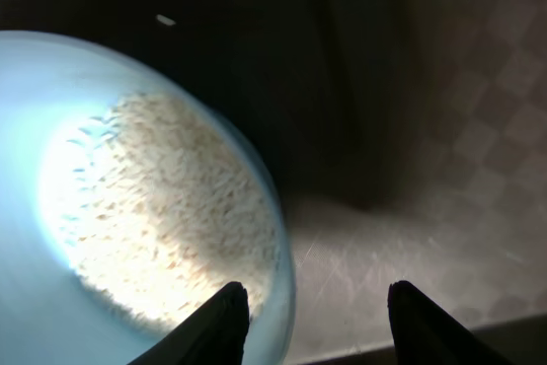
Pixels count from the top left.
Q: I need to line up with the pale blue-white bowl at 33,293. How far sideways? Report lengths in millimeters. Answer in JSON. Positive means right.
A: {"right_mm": -106}
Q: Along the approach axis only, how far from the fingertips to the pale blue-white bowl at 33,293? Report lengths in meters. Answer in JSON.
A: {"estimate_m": 0.022}
